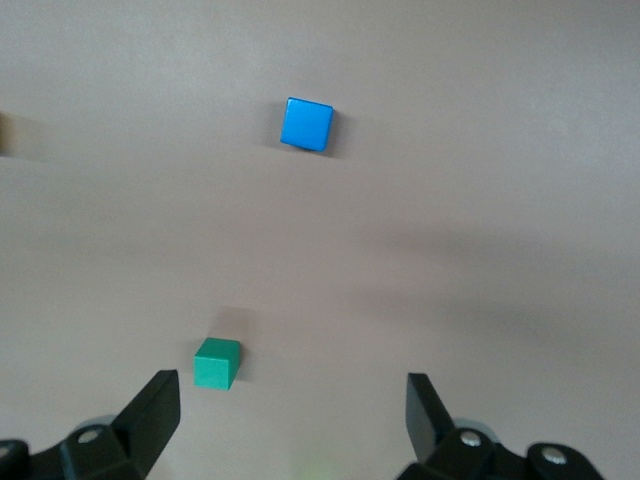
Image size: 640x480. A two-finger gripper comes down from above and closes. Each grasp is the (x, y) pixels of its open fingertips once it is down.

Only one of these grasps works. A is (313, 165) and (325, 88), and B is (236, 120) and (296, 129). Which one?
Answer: A

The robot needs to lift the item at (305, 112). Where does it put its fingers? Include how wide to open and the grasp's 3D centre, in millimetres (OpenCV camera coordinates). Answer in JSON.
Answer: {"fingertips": [[278, 119], [338, 131]], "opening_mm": 72, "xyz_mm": [-16, -137, 456]}

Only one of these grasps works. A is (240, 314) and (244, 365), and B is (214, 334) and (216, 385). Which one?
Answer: B

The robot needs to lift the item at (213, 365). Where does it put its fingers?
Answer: [[193, 343], [245, 369]]

